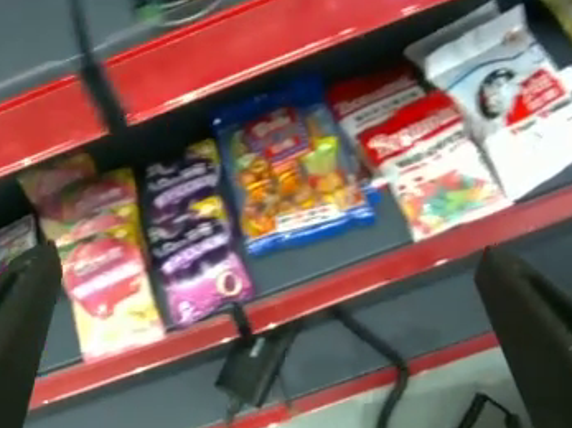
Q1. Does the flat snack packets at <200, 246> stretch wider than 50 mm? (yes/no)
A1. Yes.

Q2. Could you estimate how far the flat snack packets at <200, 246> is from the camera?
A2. Depth: 713 mm.

